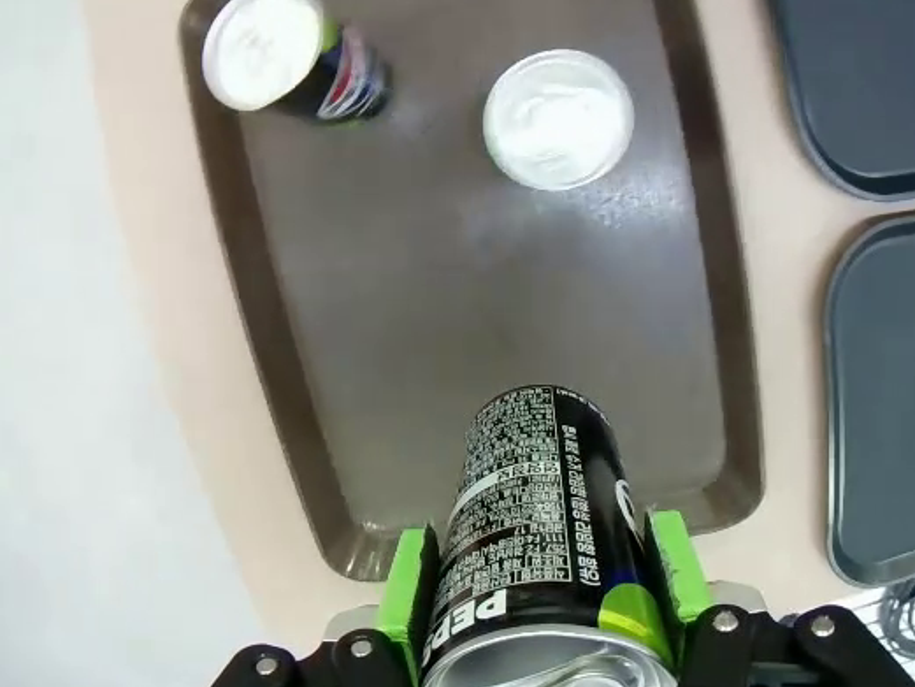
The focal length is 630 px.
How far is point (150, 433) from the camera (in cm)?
41.2
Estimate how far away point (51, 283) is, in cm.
37.8
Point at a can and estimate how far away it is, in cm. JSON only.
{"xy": [548, 654], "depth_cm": 9.4}
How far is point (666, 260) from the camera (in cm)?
34.8
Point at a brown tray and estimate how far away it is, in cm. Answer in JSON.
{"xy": [411, 285], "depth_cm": 36.3}
